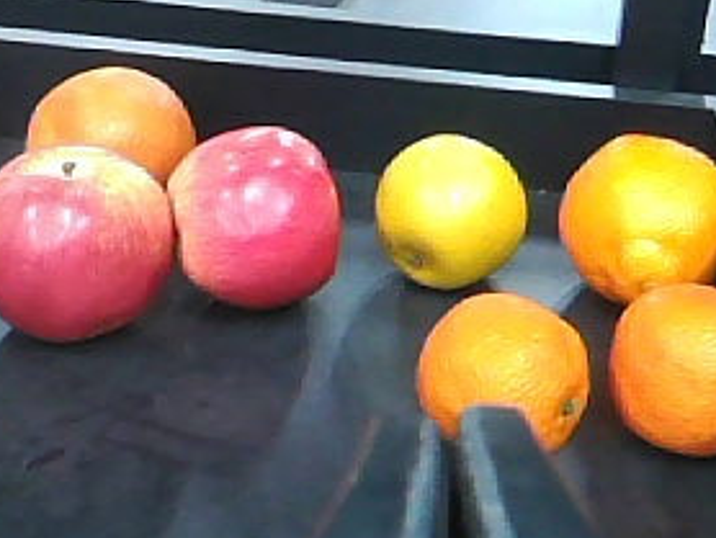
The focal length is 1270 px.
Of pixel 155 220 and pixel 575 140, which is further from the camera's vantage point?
pixel 575 140

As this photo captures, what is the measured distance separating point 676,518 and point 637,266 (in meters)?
0.16

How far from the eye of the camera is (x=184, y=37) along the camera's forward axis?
36.93 inches

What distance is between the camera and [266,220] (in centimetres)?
62.8

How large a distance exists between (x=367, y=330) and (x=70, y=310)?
152 millimetres

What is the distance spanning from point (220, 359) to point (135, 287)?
0.06 m

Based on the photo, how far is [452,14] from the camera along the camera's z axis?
1179 millimetres

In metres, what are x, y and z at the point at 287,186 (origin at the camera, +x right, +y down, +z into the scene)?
(-0.035, -0.041, 0.634)

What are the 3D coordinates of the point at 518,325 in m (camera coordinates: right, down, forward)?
(0.069, 0.025, 0.547)

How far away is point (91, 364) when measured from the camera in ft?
2.08

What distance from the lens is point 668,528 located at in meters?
0.54

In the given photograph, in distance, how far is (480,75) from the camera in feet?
2.71

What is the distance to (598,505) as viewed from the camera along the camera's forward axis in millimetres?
546

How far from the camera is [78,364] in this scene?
0.63m

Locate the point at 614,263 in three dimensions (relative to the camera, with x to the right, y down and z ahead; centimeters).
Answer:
(13.5, -0.2, 66.6)

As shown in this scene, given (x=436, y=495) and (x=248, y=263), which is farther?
(x=248, y=263)

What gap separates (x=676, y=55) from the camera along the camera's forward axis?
2.667 feet

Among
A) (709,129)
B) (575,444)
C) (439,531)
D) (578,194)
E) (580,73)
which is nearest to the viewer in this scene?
(439,531)

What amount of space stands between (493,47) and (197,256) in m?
0.36

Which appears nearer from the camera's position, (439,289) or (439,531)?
(439,531)

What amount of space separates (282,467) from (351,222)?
0.819 ft

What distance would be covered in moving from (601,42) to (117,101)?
0.36 metres

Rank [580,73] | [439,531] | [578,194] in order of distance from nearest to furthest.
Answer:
[439,531]
[578,194]
[580,73]
